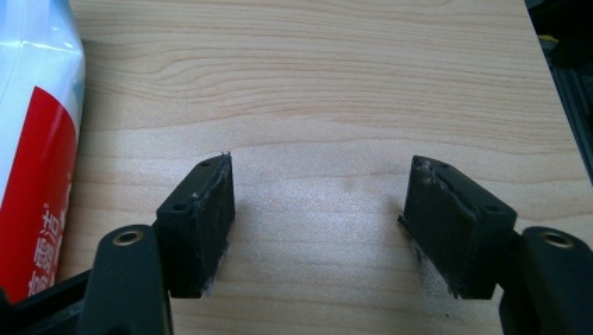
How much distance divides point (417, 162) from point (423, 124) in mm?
48

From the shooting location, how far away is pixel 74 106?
0.362 feet

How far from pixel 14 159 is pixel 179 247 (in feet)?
0.21

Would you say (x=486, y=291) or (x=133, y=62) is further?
(x=133, y=62)

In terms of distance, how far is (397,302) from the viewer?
0.313 ft

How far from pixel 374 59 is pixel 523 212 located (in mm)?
90

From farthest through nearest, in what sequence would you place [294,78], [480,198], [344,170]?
1. [294,78]
2. [344,170]
3. [480,198]

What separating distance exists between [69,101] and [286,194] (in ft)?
0.28

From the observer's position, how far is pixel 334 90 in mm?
137

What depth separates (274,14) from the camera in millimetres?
162

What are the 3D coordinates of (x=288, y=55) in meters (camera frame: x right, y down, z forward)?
(-0.003, -0.054, 0.147)

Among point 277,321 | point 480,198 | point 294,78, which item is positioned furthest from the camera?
point 294,78

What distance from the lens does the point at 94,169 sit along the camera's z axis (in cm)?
11.6

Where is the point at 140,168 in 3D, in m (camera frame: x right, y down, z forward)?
(-0.060, 0.000, 0.117)

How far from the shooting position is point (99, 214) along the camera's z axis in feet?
0.35

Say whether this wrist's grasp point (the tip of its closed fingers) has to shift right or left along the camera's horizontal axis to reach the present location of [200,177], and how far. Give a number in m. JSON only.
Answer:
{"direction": "left", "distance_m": 0.033}

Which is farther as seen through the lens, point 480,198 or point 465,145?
point 465,145

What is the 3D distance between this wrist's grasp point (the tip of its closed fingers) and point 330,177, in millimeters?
6

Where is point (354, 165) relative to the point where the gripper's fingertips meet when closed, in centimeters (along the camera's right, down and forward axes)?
(1.4, -0.7, 0.6)

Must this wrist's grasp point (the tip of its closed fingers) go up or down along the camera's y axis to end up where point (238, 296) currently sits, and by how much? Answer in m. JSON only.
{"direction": "down", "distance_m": 0.034}

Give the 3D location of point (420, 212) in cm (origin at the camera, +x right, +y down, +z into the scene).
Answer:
(3.4, 1.3, 8.4)

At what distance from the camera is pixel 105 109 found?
0.13 meters

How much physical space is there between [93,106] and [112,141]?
2.3cm

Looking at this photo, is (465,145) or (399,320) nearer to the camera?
(399,320)

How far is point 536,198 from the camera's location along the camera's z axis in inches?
4.43

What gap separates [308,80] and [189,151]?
6.1cm

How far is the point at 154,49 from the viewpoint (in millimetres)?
148
